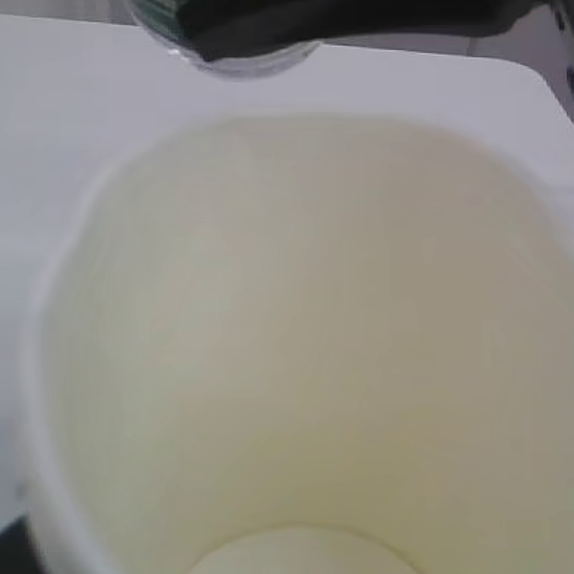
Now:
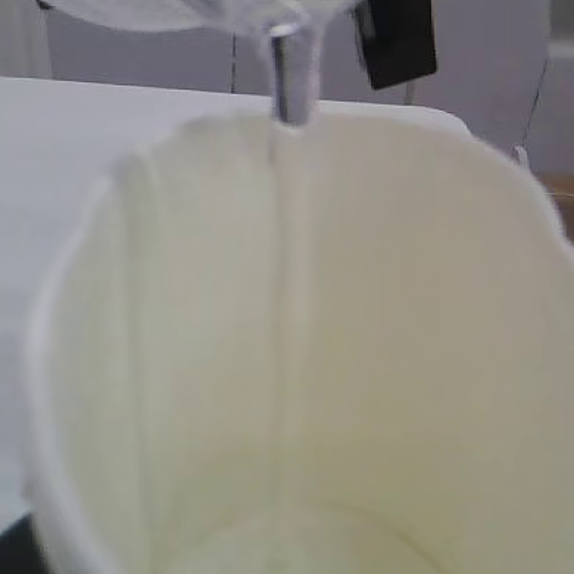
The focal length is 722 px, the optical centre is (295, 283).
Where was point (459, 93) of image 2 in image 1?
[524, 52]
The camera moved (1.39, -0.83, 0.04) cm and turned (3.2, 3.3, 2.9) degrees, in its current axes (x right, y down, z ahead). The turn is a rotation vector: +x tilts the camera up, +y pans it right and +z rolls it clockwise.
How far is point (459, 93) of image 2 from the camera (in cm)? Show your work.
Same point in image 1: (524, 52)
Lens distortion: small
With the camera's turn undone = (524, 52) rotated by (-3.2, -3.3, -2.9) degrees = (465, 89)
Shift in x = 465 − 459 = 6 px, too small to triangulate
Depth ≈ 181.3 cm
